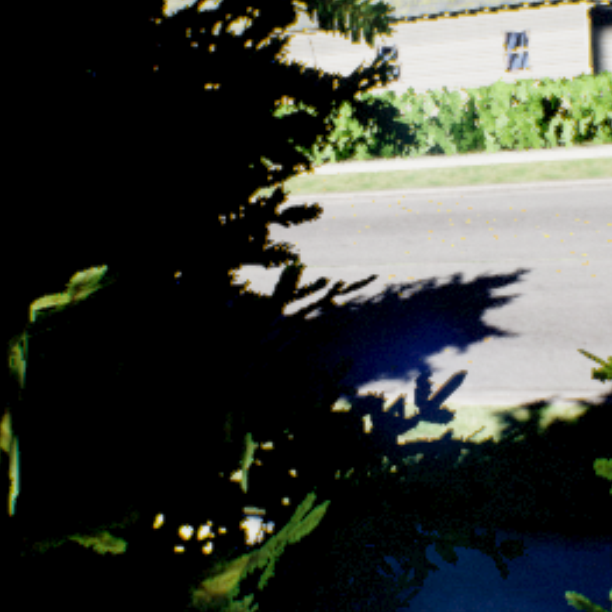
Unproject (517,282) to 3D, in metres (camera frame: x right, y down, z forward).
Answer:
(3.30, -0.38, 11.12)

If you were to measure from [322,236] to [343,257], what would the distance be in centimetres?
153

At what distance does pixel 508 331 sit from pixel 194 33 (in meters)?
8.22

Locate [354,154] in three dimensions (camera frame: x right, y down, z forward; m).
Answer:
(1.55, -4.52, 21.75)

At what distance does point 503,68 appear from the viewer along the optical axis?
26.5 meters

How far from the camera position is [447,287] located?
11468 mm

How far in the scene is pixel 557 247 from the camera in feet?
39.9

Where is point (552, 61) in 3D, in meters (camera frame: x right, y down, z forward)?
(9.11, -9.03, 25.68)

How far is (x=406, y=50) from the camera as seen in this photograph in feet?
90.6

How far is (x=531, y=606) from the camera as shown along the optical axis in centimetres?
455

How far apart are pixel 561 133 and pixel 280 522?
56.4ft

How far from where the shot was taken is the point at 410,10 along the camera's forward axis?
1059 inches

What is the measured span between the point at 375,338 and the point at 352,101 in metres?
8.30

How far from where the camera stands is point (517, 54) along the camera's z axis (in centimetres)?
2636

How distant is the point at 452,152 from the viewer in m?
19.1

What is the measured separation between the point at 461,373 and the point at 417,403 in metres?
0.30

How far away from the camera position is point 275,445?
14.2 ft
